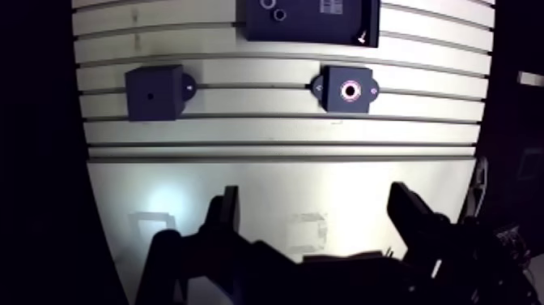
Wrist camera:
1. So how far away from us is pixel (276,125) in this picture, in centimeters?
52.5 centimeters.
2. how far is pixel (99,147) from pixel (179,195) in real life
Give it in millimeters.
178 millimeters.
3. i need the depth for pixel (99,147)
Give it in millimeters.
525 millimeters.
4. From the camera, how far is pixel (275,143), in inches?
21.3 inches.
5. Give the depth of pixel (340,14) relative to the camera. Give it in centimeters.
44.7 centimeters.
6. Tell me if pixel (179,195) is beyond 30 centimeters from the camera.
Yes.
